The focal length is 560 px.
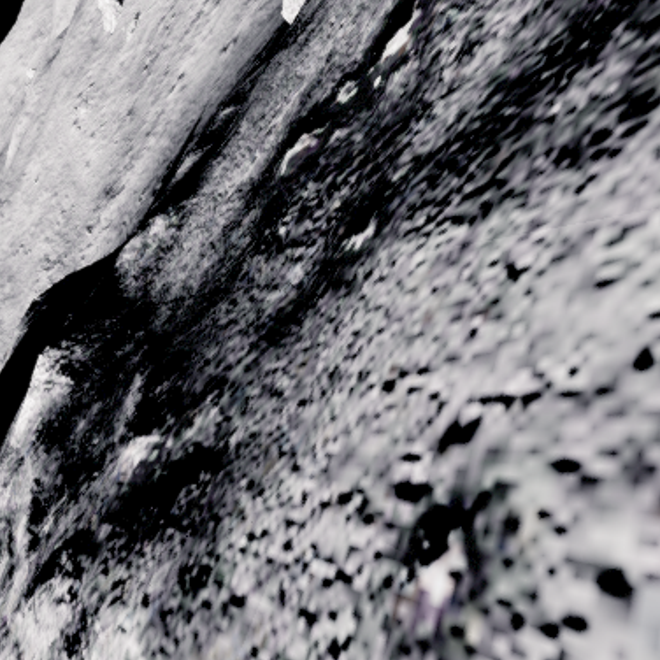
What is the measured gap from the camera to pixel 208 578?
4.10 ft

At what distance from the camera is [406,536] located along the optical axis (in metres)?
0.85

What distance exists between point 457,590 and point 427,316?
1.69 ft

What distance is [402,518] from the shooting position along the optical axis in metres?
0.87

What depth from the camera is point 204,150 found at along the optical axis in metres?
4.80

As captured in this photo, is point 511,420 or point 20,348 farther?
point 20,348

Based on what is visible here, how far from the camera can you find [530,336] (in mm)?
827

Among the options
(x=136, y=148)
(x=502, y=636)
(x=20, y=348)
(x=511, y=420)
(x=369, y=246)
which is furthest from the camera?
(x=136, y=148)

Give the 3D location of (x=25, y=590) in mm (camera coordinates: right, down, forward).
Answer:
(-1181, 1025, 2189)

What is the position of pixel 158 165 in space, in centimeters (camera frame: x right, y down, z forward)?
(-861, -820, 3013)

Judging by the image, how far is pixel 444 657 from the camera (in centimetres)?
69

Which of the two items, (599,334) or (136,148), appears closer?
(599,334)

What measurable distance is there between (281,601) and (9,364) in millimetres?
7194

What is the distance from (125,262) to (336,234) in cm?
288

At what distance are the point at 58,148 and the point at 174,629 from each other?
64199 mm

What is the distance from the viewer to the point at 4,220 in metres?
66.4

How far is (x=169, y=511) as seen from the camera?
160 centimetres

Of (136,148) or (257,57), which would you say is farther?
(136,148)

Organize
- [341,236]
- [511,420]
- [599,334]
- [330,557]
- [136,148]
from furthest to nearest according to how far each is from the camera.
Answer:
[136,148]
[341,236]
[330,557]
[511,420]
[599,334]

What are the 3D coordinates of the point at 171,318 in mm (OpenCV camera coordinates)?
(-757, -41, 2778)

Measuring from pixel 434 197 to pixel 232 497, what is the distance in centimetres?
86

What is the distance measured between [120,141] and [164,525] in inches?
1909

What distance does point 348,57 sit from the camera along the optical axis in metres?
2.45
